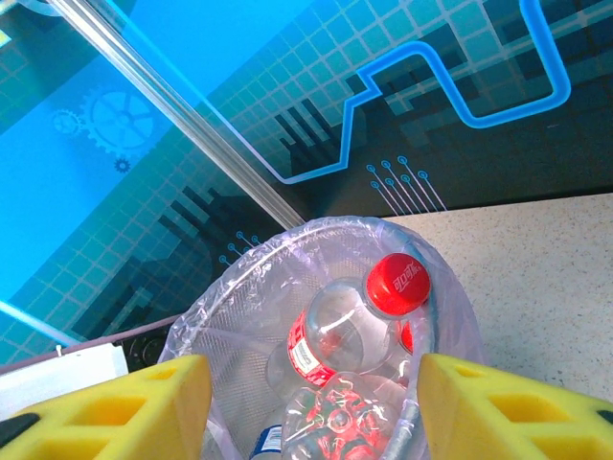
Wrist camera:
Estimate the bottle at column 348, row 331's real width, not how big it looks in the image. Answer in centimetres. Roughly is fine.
About 6 cm, judging by the image.
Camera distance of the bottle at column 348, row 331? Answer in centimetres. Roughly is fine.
About 23 cm from the camera.
